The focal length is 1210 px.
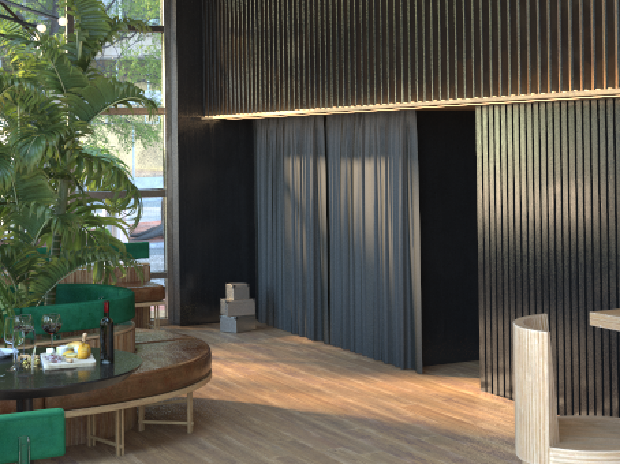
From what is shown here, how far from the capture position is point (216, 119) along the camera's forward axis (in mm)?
11944

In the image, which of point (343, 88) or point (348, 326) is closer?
point (343, 88)

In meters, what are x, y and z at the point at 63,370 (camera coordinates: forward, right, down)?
(5.76, -1.14, 0.64)

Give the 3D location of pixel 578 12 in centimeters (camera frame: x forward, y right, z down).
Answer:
(674, 152, -124)

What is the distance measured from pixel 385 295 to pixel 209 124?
3213mm

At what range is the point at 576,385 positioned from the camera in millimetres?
7711

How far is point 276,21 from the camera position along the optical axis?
1042 centimetres

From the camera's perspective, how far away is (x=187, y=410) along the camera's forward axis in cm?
767

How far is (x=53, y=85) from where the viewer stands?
8100 mm

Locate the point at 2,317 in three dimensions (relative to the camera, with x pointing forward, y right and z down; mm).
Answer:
(6957, -1727, 471)

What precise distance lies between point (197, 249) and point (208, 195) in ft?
1.76

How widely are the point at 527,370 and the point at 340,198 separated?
616cm

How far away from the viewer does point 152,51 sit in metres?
12.0

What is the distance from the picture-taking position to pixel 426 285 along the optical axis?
31.6 feet

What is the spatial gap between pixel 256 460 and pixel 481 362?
2305 millimetres

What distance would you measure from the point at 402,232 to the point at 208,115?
321cm

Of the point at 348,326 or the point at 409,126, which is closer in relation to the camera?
the point at 409,126

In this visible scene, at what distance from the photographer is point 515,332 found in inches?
175

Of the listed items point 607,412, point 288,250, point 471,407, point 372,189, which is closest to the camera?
point 607,412

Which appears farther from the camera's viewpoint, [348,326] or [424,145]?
[348,326]

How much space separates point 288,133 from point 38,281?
13.0ft

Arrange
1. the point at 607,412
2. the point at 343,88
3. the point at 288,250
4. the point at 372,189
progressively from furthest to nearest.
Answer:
the point at 288,250, the point at 372,189, the point at 343,88, the point at 607,412

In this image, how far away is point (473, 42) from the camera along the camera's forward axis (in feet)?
25.1
